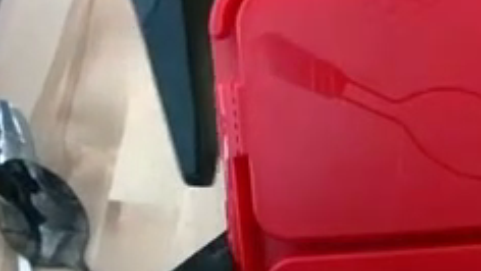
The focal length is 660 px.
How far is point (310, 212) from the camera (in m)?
0.085
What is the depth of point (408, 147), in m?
0.083
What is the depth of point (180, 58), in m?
0.146
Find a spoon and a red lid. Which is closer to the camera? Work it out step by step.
Spoon: pixel (37, 210), depth: about 36.9 cm
Red lid: pixel (400, 109), depth: about 8.3 cm
Depths: 8.3 < 36.9
Answer: red lid
